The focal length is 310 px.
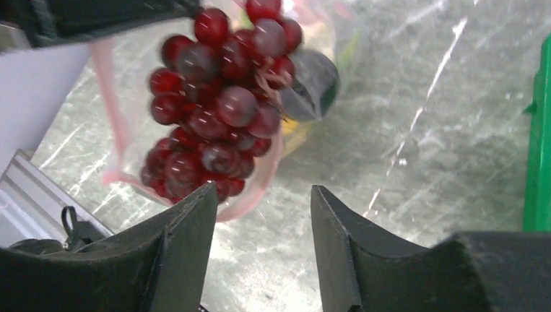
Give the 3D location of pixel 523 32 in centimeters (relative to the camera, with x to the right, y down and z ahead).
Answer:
(26.0, -12.9, 32.2)

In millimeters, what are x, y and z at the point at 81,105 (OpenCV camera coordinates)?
(-313, -82, 502)

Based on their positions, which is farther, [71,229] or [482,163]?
[71,229]

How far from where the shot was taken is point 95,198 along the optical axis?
1.486ft

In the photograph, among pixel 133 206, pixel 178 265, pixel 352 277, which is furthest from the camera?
pixel 133 206

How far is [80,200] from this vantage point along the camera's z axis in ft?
1.514

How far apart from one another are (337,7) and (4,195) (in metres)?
0.592

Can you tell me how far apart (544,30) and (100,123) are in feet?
1.891

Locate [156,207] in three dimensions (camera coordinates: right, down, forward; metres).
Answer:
(-0.159, 0.069, 0.418)

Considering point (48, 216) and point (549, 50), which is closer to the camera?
point (549, 50)

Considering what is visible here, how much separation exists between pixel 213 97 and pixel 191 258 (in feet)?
0.308

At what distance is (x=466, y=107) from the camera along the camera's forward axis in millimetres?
324

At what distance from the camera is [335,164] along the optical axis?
35.5 cm

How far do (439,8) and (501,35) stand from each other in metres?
0.071

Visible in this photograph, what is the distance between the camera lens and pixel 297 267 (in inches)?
13.54

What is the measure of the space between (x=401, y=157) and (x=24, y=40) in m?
0.320

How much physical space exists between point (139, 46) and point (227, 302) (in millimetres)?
397

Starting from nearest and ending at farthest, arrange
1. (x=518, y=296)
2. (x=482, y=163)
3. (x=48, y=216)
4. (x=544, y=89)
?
1. (x=518, y=296)
2. (x=544, y=89)
3. (x=482, y=163)
4. (x=48, y=216)

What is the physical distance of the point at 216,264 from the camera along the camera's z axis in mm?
374

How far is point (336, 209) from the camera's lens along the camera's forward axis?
10.7cm

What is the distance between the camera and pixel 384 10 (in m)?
0.375

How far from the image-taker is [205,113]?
0.555ft

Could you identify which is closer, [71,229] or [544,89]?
[544,89]
